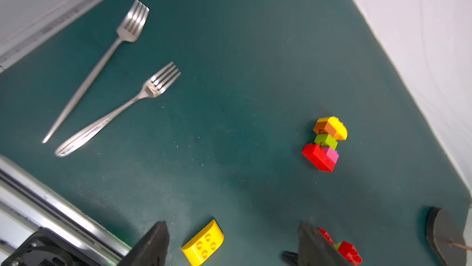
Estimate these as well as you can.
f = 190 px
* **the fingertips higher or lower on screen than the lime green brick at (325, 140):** Lower
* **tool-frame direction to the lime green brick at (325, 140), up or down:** Down
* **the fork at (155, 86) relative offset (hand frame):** Left 123 millimetres, up 8 millimetres and forward 229 millimetres
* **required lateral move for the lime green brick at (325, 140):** Right
